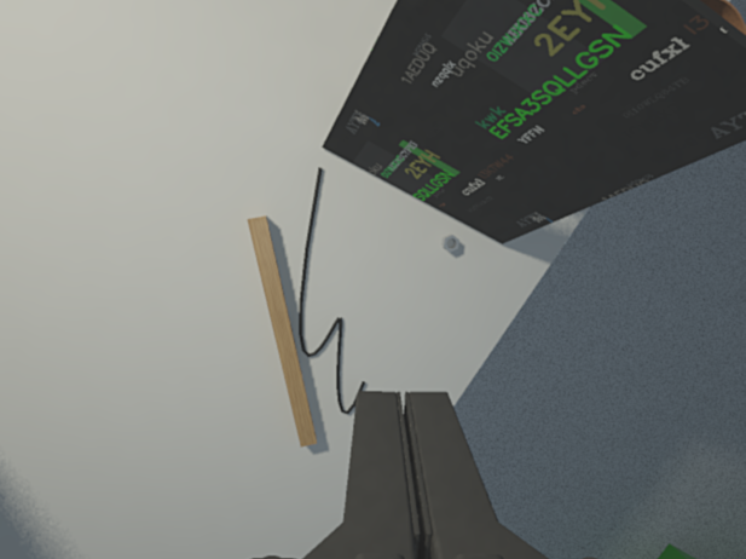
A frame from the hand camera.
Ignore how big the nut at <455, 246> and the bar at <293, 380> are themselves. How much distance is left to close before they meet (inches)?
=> 5.4 inches
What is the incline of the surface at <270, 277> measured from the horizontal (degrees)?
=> 0 deg
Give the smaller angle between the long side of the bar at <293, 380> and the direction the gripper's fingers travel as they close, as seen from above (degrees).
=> 79 deg
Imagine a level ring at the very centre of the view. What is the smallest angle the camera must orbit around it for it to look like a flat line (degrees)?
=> 76 deg
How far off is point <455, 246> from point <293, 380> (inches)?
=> 6.9 inches
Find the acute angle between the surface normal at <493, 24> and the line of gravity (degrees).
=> 67 deg
